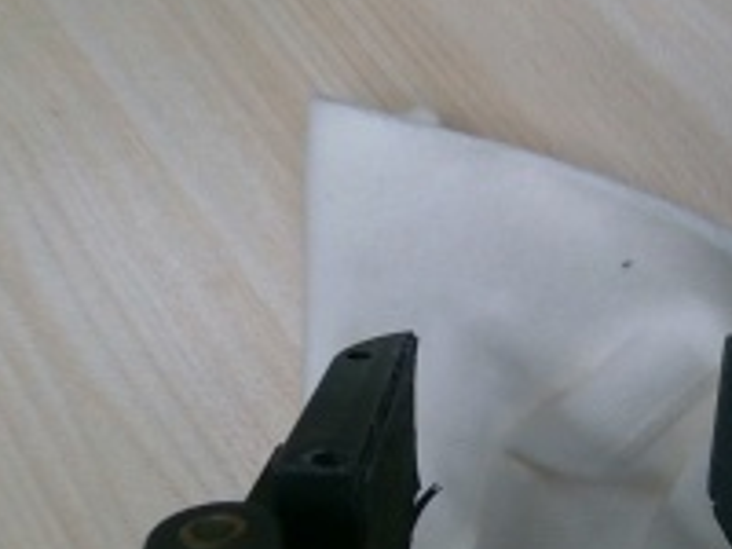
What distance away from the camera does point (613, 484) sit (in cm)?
9.9

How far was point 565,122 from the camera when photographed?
0.461 ft

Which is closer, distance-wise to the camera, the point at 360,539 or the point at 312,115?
the point at 360,539

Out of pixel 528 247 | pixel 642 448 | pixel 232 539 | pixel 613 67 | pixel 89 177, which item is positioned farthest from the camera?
pixel 89 177

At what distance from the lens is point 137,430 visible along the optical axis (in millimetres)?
153

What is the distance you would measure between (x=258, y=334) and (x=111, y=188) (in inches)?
1.66

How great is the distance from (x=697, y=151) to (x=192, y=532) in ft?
0.347

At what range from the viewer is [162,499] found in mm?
149

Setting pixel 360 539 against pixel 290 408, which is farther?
pixel 290 408

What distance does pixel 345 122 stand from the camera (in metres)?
0.127

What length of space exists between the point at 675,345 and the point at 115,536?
10.8 centimetres

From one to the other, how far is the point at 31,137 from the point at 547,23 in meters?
0.103

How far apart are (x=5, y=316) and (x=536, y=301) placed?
10.6 centimetres

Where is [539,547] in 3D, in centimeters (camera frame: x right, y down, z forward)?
(2.5, 4.0, 11.2)

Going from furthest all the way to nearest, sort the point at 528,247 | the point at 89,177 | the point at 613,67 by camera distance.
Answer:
the point at 89,177 > the point at 613,67 > the point at 528,247

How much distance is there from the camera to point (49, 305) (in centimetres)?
16.3

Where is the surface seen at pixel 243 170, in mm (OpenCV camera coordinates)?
(-22, -19, 156)

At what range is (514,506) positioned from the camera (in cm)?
11.5

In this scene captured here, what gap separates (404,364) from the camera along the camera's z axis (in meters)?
0.092

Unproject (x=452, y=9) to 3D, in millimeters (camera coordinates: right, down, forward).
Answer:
(16, -49, 151)

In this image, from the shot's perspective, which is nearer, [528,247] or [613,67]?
[528,247]

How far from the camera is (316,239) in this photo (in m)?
0.130
